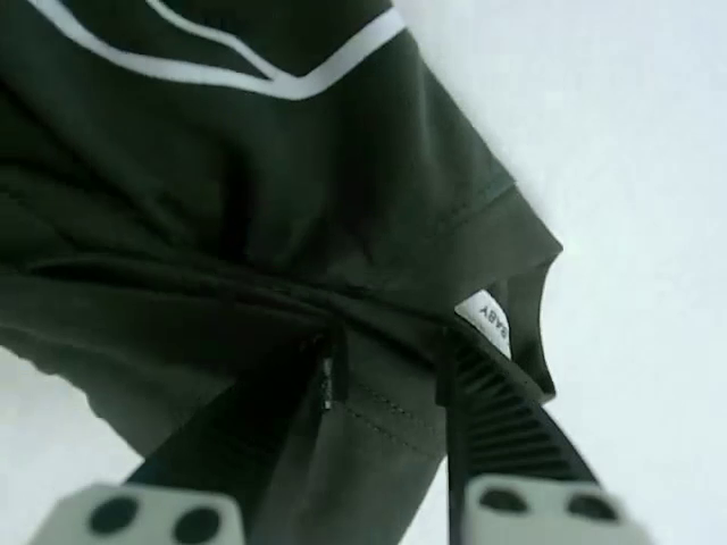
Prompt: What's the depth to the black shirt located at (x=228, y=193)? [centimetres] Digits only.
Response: 12.1

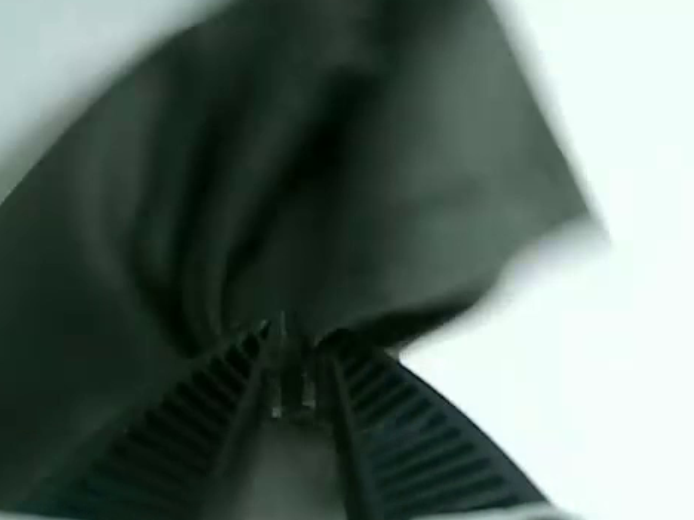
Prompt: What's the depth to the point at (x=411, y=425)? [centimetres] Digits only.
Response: 10.1

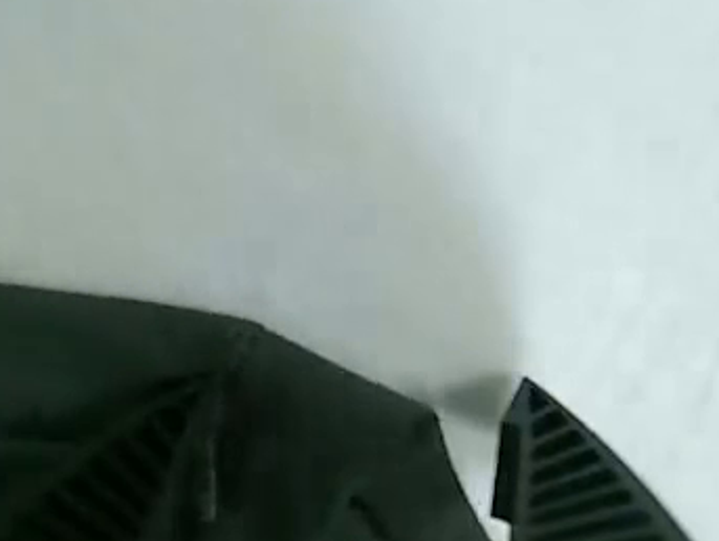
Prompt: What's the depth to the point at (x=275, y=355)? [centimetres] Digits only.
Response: 13.0

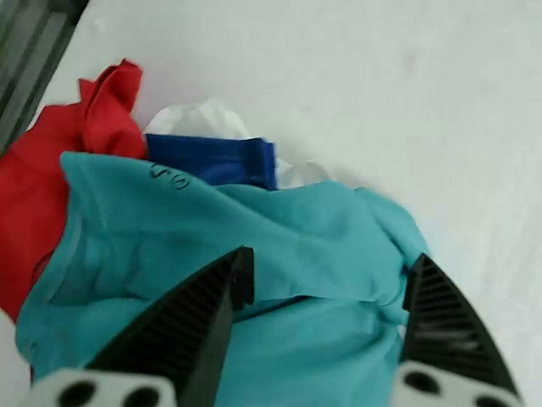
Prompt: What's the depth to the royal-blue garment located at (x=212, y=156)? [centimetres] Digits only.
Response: 25.0

